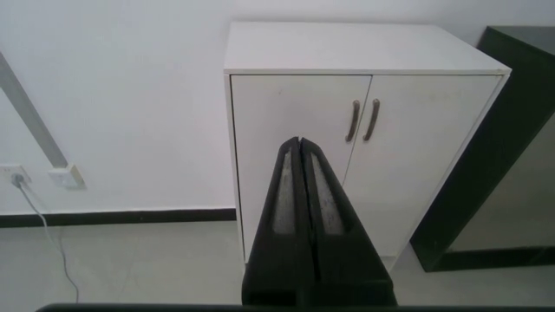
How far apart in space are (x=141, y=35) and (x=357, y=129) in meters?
0.554

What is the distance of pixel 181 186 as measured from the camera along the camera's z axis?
1.036 meters

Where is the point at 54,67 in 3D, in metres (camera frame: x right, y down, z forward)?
(-0.562, -0.233, 0.723)

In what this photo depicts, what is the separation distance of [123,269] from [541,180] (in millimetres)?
1300

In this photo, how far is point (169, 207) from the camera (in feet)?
3.628

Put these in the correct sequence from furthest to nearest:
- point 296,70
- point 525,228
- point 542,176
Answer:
1. point 525,228
2. point 542,176
3. point 296,70

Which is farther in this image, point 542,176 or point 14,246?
point 14,246

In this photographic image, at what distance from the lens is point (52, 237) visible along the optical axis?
1.091 meters

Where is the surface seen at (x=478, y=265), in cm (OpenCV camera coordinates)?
(75.6, 40.0, 107.9)

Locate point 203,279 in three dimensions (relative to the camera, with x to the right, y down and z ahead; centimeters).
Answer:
(-25.8, 41.9, 100.3)

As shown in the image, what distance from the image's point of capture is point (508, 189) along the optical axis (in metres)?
0.744

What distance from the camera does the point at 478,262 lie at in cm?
106.5

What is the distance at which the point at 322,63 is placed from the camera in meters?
0.489

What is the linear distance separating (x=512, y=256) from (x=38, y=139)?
1642 millimetres

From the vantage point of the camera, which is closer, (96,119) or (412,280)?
(96,119)

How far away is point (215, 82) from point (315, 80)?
1.243 ft

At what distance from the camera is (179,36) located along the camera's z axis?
0.699 m

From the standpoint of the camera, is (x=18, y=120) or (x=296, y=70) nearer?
(x=296, y=70)

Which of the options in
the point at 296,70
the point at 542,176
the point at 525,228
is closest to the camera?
the point at 296,70

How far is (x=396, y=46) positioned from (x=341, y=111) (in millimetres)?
187

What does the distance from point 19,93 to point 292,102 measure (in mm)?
749

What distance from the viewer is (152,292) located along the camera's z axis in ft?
3.172

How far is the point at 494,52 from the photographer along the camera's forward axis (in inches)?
27.99
